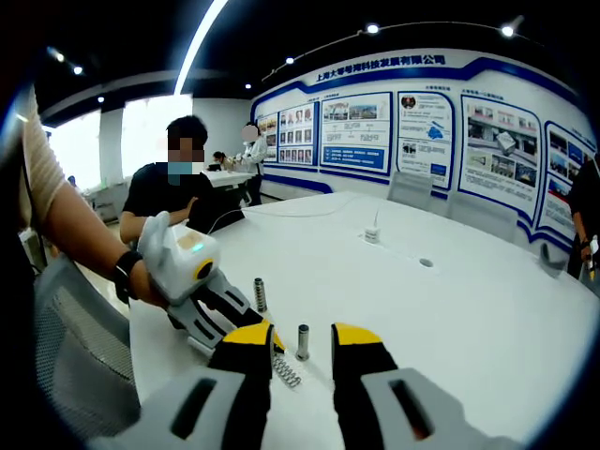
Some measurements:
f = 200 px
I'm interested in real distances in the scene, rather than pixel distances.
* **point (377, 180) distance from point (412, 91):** 1.22 m.
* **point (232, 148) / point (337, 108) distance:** 2.95 m.
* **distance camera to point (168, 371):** 0.15 m.
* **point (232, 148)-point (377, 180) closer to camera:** Point (377, 180).
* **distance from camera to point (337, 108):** 2.36 m.
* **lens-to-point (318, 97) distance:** 2.56 m.
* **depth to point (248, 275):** 0.37 m.
